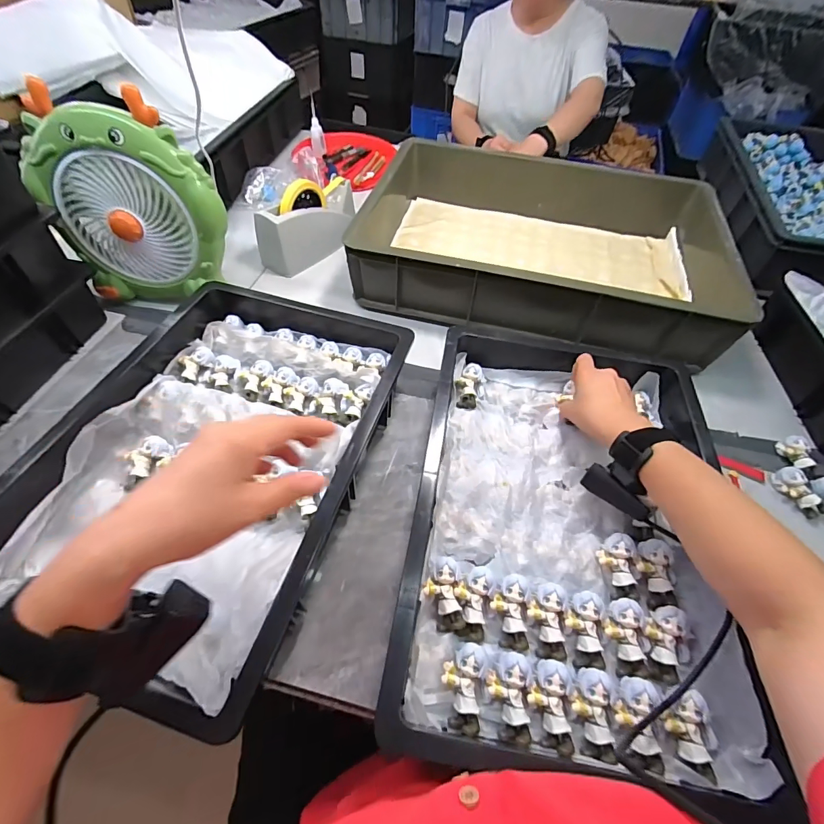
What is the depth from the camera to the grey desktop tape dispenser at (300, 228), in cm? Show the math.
Edge pixels: (253, 216), (354, 216)
Physical size across the line of sight ≈ 19.4 cm
Apparent size = 354 − 253 = 101 px
Focal length ≈ 410 px
Depth = focal length × physical size ÷ apparent size = 410 × 19.4 ÷ 101 = 78.8 cm
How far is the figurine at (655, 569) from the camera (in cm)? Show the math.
Edge pixels: (651, 538), (660, 607)
Physical size across the line of sight ≈ 7.3 cm
Apparent size = √((660 − 651)² + (607 − 538)²) = 70 px
Depth = focal length × physical size ÷ apparent size = 410 × 7.3 ÷ 70 = 42.8 cm
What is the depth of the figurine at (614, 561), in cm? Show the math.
Edge pixels: (614, 533), (618, 597)
Physical size across the line of sight ≈ 6.8 cm
Apparent size = √((618 − 614)² + (597 − 533)²) = 64 px
Depth = focal length × physical size ÷ apparent size = 410 × 6.8 ÷ 64 = 43.6 cm
